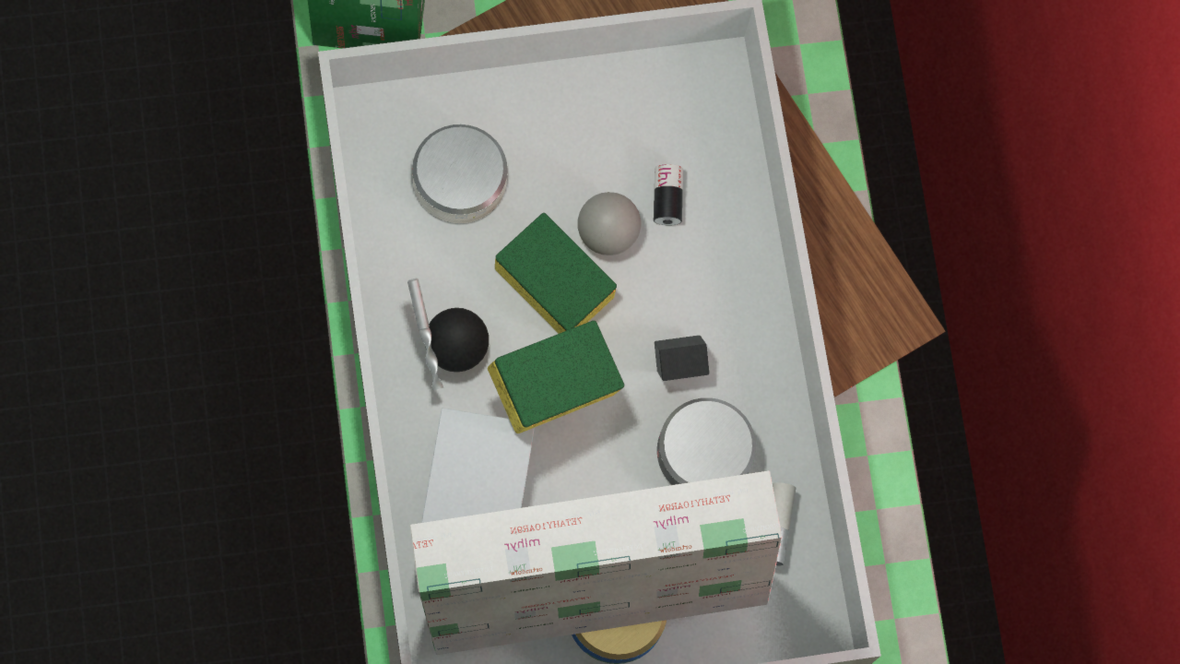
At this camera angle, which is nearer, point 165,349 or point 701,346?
point 701,346

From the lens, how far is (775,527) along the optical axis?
2.059 metres

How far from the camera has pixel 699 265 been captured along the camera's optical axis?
237.8cm

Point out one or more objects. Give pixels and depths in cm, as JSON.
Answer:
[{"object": "box", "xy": [597, 563], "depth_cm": 205.1}]

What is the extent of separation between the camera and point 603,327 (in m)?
2.358

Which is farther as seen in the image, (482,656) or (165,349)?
(165,349)

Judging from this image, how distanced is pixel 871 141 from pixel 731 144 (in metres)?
0.973

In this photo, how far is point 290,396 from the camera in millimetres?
3223

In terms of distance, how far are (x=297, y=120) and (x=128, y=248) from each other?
0.872 ft

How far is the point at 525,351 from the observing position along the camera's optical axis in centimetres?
224.7

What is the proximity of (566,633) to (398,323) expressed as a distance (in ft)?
1.061

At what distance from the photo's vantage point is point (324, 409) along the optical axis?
3.222 m

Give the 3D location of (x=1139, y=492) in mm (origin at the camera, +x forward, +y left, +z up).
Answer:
(2551, -532, -156)

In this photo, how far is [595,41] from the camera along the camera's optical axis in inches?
94.16

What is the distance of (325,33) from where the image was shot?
7.810 feet

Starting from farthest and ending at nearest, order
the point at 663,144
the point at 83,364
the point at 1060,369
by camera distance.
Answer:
the point at 83,364
the point at 1060,369
the point at 663,144

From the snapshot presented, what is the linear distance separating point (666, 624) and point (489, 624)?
0.194 m

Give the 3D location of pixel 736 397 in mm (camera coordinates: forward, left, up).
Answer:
(2348, -130, -59)
